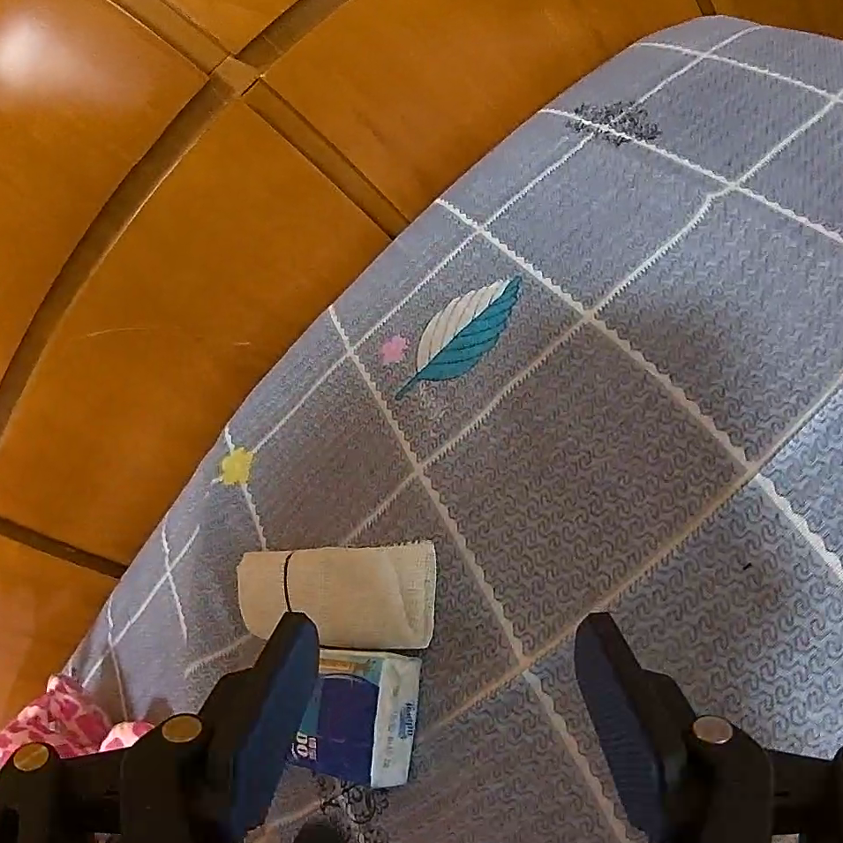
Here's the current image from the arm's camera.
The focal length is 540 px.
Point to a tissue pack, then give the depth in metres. [363, 726], 0.182 meters
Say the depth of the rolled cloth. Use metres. Depth: 0.207 meters.
